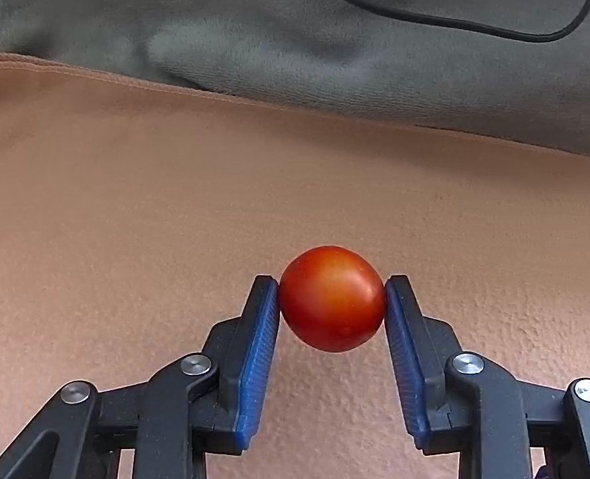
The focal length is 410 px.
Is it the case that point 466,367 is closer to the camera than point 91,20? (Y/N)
Y.
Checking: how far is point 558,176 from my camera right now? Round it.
Roughly 9 inches.
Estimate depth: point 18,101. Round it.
Roughly 7 inches.
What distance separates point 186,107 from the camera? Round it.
Roughly 8 inches.
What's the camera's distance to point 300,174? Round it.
Roughly 8 inches.
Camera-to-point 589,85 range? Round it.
Roughly 7 inches.
